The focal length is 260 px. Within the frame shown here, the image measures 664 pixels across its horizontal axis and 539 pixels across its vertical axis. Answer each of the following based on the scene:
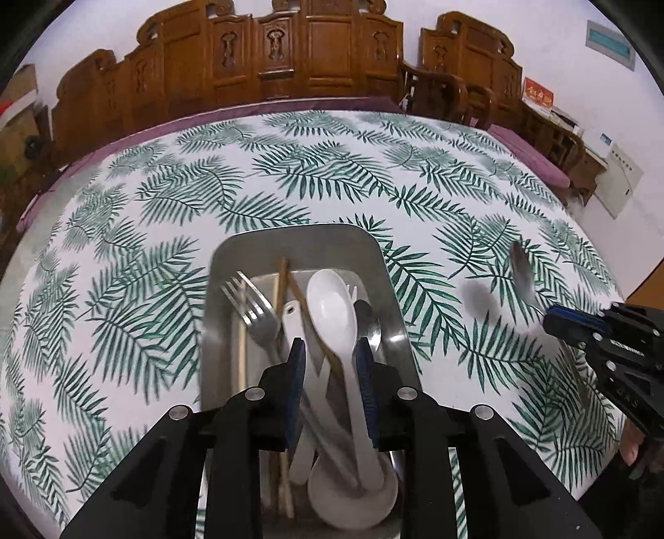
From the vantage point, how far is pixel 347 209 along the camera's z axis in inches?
11.38

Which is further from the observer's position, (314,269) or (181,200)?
(181,200)

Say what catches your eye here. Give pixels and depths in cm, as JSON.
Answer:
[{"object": "grey metal tray", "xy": [220, 265], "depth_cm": 17.9}, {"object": "white plastic spoon", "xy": [334, 309], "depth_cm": 18.3}, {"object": "metal fork", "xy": [251, 309], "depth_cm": 18.6}]

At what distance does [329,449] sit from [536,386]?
0.199 m

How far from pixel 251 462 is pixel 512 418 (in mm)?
215

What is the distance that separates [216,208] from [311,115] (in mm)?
368

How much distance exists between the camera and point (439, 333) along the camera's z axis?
0.203 m

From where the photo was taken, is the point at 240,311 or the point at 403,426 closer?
the point at 403,426

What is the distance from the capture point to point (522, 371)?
17.9cm

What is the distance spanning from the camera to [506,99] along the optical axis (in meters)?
0.931

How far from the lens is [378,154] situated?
38.3cm

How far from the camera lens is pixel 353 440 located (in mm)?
136

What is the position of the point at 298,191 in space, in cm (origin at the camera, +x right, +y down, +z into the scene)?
(-4.3, -11.4, 30.7)

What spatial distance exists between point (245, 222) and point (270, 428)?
24.5 centimetres

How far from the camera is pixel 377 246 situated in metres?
0.183

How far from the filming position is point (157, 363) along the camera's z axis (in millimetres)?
173

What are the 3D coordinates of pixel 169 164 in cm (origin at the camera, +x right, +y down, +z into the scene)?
(-30.1, -21.9, 36.7)

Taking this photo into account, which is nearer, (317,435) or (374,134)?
(317,435)
